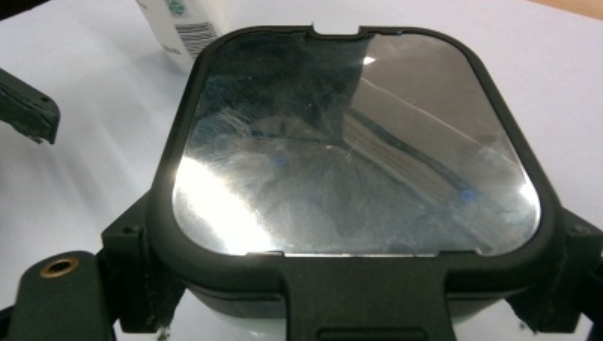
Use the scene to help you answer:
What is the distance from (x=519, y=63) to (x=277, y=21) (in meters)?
0.19

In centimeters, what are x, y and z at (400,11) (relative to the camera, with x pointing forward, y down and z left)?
(27.1, -13.4, -8.4)

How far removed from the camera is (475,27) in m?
0.25

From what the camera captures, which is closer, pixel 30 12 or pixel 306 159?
pixel 306 159

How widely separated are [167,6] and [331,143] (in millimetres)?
176

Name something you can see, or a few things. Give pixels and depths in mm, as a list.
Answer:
- black-rimmed glossy lid [349, 146]: 79 mm
- pouch [178, 18]: 205 mm

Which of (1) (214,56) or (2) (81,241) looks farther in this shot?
(2) (81,241)

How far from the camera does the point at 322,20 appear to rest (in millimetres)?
276

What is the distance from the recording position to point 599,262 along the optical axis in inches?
2.66

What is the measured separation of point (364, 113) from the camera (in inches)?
3.35

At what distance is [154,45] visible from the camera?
0.28 metres

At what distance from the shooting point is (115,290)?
0.07 m

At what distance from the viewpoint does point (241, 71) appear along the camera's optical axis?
93 mm

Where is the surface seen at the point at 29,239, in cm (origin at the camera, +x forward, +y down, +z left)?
(18.2, 3.8, 15.0)

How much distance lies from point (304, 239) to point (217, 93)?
4.8 centimetres

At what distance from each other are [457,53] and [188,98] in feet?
0.26

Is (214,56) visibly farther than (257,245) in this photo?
Yes

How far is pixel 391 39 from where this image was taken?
0.10m
